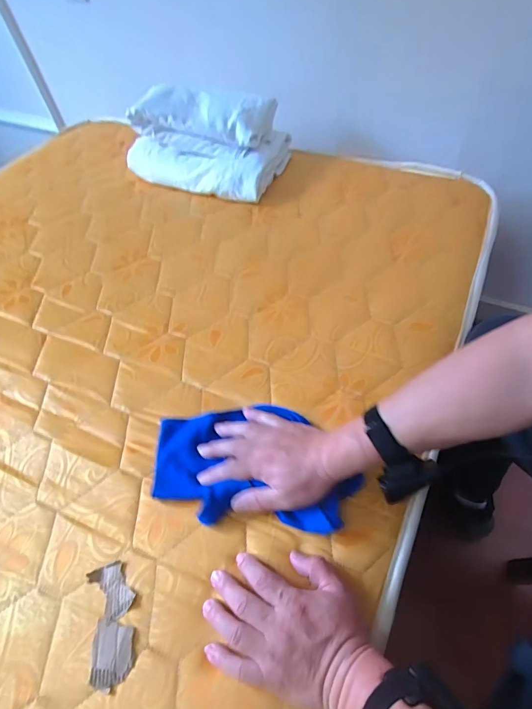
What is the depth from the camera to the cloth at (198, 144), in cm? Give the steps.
Edge pixels: (125, 118), (290, 138)
Real size across the line of sight ≈ 37.3 cm
Apparent size = √((290 − 125)² + (138 − 118)²) = 166 px
Focal length ≈ 380 px
Depth = focal length × real size ÷ apparent size = 380 × 37.3 ÷ 166 = 85.4 cm
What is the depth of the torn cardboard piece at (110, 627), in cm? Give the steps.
Edge pixels: (111, 563), (113, 689)
Real size across the line of sight ≈ 13.4 cm
Apparent size = √((113 − 111)² + (689 − 563)²) = 126 px
Depth = focal length × real size ÷ apparent size = 380 × 13.4 ÷ 126 = 40.4 cm
